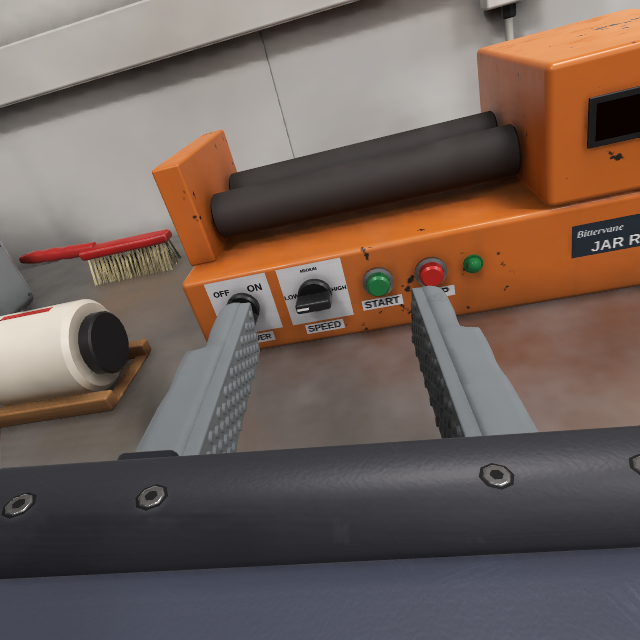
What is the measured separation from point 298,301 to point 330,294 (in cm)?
3.1

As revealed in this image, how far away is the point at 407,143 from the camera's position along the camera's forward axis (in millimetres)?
539

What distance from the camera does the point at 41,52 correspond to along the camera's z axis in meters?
0.778

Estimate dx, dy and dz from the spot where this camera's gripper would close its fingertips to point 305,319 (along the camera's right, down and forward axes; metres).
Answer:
(-0.019, -0.001, 0.326)

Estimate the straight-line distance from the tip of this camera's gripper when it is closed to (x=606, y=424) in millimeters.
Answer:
261

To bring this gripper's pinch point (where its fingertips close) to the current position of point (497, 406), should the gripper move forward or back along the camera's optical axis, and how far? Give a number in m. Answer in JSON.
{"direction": "back", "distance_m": 0.064}

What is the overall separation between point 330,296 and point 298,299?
0.031 meters

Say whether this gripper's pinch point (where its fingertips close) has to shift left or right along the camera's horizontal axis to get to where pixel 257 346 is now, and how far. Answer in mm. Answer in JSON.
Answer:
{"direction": "left", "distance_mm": 26}

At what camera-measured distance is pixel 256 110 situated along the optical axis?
2.780 ft

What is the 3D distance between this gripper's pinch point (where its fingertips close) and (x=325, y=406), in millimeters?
261

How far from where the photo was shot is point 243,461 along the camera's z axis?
7.6cm

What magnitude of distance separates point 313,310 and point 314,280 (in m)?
0.030

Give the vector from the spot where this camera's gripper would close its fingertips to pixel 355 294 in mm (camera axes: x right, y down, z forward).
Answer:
(31, -25, 307)

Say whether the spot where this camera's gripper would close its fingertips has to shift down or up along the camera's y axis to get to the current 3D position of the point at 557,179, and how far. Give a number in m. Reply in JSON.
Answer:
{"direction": "up", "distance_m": 0.118}

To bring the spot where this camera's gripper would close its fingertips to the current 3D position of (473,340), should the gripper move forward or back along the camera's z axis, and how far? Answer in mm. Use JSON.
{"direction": "back", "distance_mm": 41}

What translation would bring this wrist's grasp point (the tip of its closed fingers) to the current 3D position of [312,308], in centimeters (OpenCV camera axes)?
(-1.1, -1.1, 28.4)

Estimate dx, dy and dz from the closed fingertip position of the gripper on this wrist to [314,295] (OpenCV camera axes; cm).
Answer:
(-1.0, -2.4, 29.3)

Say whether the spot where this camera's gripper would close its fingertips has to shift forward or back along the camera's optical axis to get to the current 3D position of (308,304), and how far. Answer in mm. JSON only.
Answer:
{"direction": "forward", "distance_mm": 283}

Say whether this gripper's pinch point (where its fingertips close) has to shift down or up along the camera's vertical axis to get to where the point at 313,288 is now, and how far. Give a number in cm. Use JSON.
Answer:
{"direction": "up", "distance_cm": 3.0}

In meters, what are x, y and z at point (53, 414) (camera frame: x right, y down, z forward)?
(-0.276, 0.098, 0.497)
